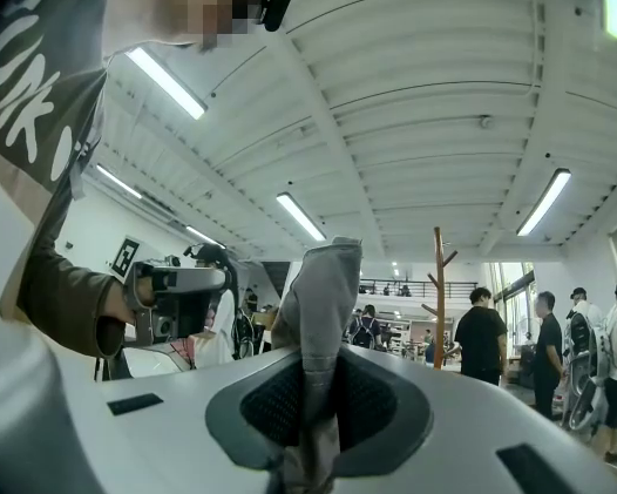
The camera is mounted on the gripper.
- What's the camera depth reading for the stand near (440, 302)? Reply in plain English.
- 0.61 m, roughly.
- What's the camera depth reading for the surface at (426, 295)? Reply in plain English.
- 5.71 m, roughly.
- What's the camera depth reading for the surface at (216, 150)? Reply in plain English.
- 2.10 m, roughly.
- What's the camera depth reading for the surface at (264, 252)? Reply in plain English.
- 4.82 m, roughly.
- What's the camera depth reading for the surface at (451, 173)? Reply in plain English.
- 1.54 m, roughly.
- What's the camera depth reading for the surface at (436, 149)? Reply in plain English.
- 1.38 m, roughly.
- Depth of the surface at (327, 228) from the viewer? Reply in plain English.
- That's 3.27 m.
